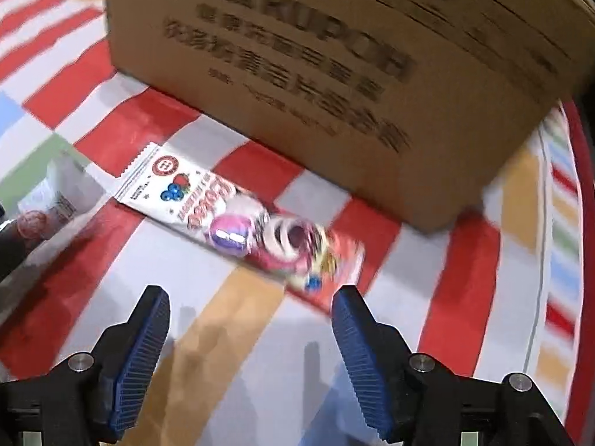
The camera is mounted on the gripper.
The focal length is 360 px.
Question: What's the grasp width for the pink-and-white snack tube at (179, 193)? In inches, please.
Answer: around 1.3 in

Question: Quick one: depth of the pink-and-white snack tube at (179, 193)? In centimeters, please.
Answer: around 17.2 cm

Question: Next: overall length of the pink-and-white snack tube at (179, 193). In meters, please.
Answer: around 0.127 m

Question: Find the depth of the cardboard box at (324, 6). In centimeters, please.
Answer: around 12.0 cm

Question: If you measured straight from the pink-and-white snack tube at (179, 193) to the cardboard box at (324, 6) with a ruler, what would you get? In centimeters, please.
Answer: around 10.7 cm

